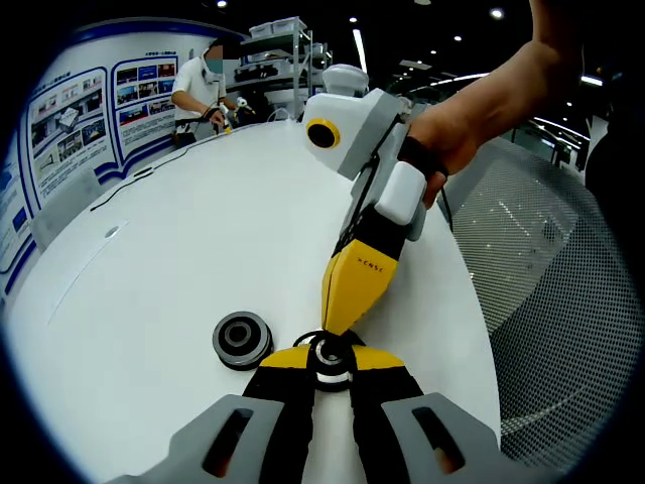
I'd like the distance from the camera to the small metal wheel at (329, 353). 124 mm.
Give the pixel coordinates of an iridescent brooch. Not in view.
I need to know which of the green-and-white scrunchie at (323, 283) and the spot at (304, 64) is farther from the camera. Not in view.
